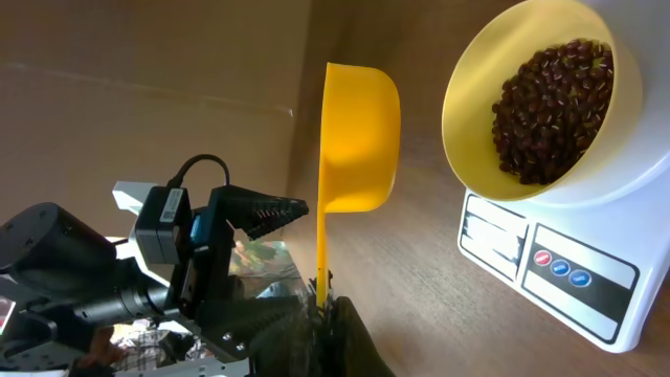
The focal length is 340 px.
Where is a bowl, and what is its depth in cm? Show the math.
Location: (540, 24)
Edges: (453, 171), (615, 38)
Apparent span = sqrt((615 - 453)^2 + (171 - 38)^2) = 210 px
Physical span ≈ 11.8 cm
Depth = focal length * physical span / apparent span = 340 * 11.8 / 210 = 19.1 cm
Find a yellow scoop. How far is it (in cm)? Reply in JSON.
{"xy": [363, 155], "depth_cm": 11.9}
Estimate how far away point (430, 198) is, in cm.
40.2
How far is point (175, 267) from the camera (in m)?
0.251
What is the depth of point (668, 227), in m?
0.182
